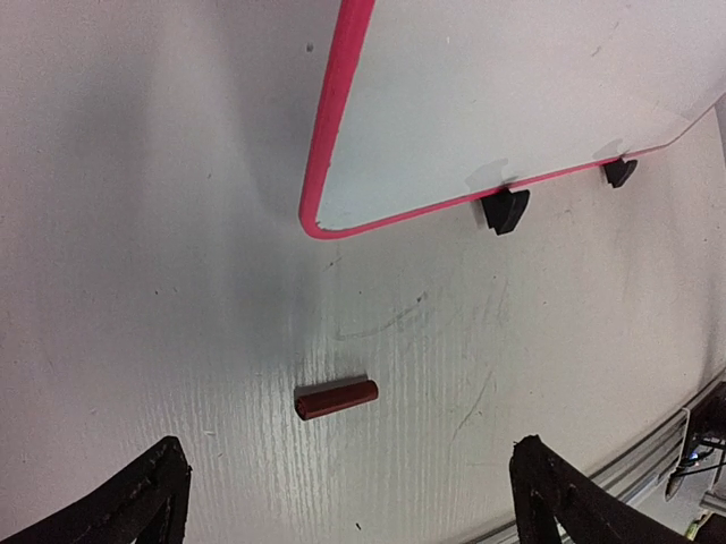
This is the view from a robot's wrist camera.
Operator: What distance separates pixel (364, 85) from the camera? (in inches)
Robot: 3.5
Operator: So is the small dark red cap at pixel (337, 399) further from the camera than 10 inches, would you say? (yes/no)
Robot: no
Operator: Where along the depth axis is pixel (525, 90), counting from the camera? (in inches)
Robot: 4.7
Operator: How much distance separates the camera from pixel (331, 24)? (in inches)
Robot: 7.6
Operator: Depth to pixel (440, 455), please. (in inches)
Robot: 8.6
